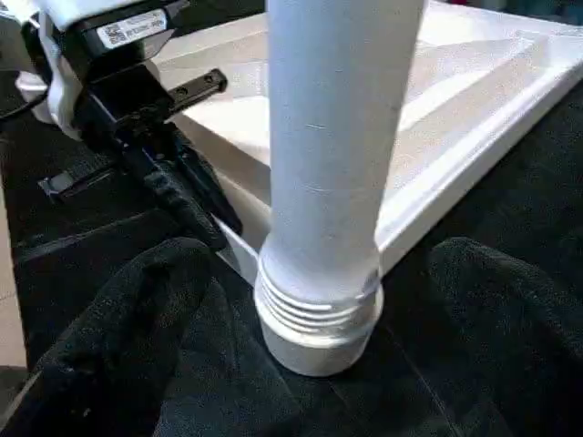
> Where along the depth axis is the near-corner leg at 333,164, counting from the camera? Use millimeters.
~98 millimeters
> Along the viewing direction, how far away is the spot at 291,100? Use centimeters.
~9.0 centimeters
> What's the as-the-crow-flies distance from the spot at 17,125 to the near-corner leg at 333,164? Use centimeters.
~37.5 centimeters
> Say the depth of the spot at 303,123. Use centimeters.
~9.2 centimeters
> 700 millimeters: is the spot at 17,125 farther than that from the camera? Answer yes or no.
No
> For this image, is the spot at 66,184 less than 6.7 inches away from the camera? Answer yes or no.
No
